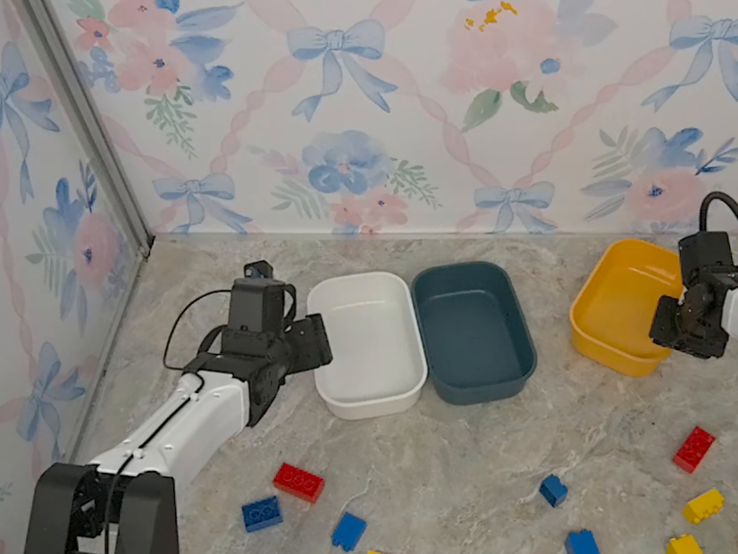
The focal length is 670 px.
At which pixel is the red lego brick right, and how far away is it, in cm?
(692, 452), 94.3 cm
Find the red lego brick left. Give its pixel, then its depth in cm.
(297, 481), 91.1 cm
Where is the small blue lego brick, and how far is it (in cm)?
(554, 491), 89.6 cm
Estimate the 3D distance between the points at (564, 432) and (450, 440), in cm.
16.9
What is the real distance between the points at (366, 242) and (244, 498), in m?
0.516
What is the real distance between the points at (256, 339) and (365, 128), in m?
0.506
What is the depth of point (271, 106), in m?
1.064
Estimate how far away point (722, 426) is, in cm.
98.6
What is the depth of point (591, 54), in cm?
99.6
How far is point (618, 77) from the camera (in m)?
1.026
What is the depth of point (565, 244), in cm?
122.6
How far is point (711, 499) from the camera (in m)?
0.895
